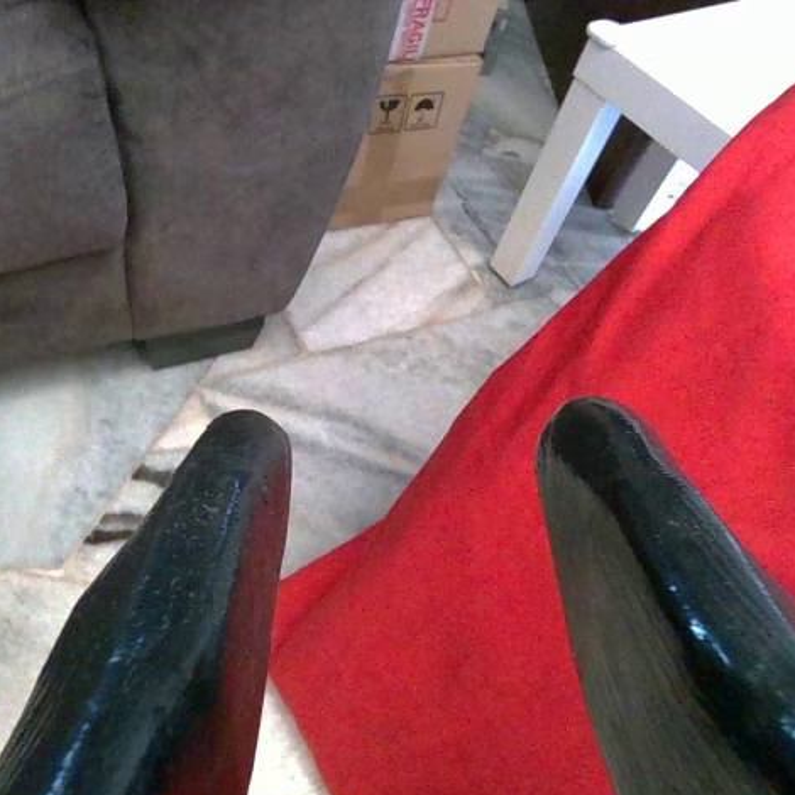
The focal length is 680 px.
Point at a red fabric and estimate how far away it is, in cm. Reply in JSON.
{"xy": [743, 325], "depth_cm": 33.7}
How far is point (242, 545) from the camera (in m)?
0.07
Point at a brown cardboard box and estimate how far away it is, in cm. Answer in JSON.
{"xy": [423, 100], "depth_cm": 85.9}
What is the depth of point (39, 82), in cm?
42.9
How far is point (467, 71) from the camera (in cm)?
85.7
